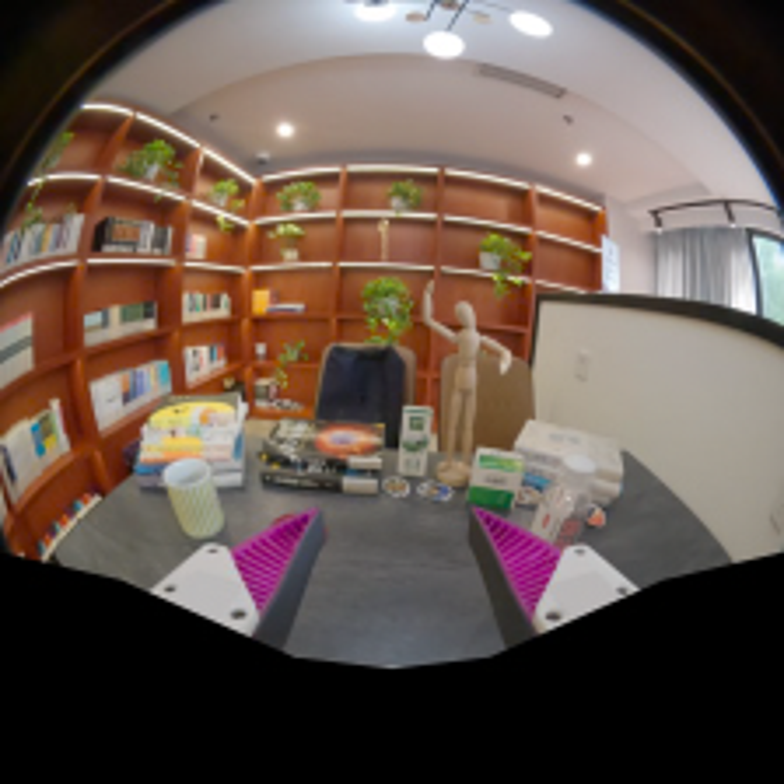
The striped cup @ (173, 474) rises 9.7 cm from the tabletop.
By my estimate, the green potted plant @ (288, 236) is 217.6 cm from the camera.
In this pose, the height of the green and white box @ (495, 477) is 7.8 cm.
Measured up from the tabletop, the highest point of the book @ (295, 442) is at 4.9 cm.
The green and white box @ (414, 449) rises 13.0 cm from the tabletop.
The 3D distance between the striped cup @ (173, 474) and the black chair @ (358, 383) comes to 82.0 cm.
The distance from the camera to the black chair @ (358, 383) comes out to 113.5 cm.
